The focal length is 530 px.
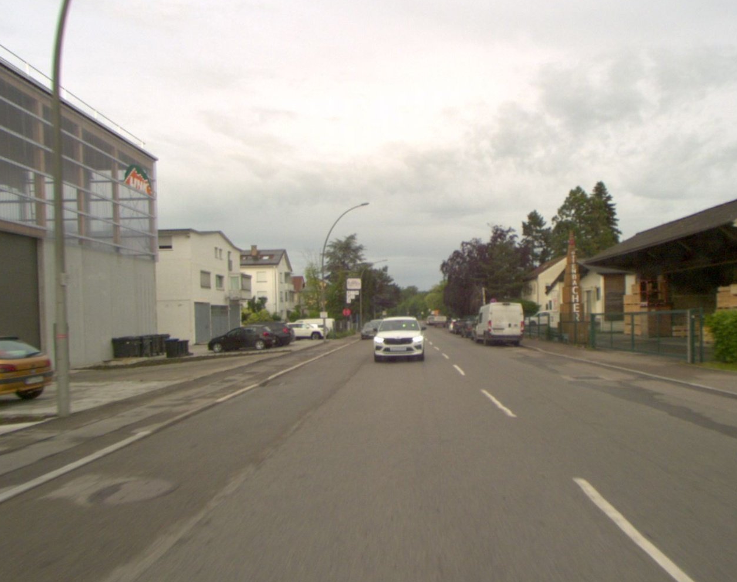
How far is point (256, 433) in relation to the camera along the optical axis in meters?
8.41

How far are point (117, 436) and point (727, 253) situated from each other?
29.9 metres

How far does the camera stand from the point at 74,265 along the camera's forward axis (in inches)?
1070

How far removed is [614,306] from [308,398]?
37.2 meters

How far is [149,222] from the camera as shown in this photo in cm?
3560

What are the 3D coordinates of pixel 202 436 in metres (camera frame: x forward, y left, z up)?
(8.39, 2.53, -2.29)

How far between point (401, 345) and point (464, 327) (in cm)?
2717

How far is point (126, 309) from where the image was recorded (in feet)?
104

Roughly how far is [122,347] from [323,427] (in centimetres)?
2502

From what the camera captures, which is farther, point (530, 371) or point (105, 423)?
point (530, 371)

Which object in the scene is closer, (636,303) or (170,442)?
(170,442)

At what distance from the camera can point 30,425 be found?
9.30 m

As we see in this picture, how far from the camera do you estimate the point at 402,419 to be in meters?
8.74

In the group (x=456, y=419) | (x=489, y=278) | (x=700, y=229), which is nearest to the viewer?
(x=456, y=419)

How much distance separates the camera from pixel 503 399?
11.0 meters

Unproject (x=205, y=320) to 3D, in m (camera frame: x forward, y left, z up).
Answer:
(47.32, 13.86, -2.68)

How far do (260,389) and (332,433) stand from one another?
21.5 ft

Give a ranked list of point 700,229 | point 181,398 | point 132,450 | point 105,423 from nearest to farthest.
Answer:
point 132,450 < point 105,423 < point 181,398 < point 700,229

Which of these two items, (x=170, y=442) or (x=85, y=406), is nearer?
(x=170, y=442)

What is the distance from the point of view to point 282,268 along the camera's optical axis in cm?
7967

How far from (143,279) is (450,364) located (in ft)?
72.6

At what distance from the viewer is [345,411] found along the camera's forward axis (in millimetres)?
9816

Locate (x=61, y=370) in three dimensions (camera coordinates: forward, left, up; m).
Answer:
(9.28, 5.08, -1.35)
